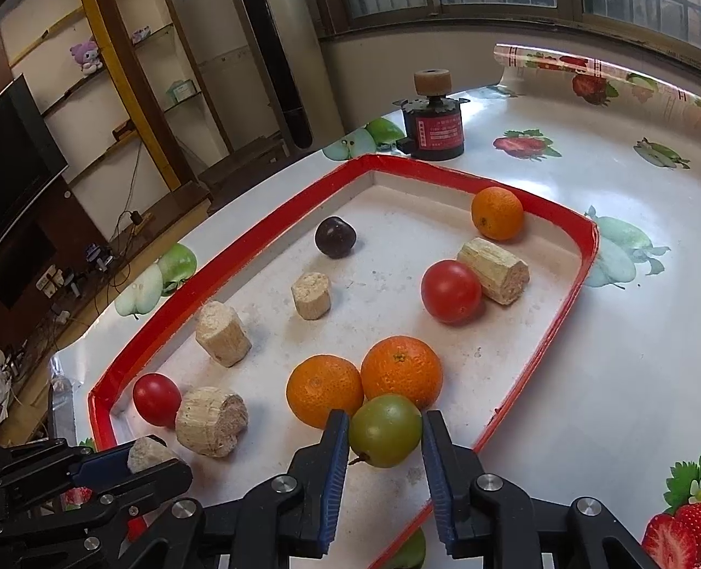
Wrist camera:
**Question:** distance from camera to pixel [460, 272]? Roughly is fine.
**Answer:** The depth is 161 mm.

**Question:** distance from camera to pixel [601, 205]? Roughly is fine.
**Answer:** The depth is 214 mm.

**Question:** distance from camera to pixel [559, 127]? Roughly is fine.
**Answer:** The depth is 328 mm.

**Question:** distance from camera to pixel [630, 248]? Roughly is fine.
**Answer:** The depth is 177 mm.

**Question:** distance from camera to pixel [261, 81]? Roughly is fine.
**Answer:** The depth is 1730 mm.

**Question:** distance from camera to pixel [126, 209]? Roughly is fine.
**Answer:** The depth is 1646 mm.

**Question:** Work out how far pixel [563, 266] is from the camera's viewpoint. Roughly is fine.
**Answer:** 178 mm from the camera.

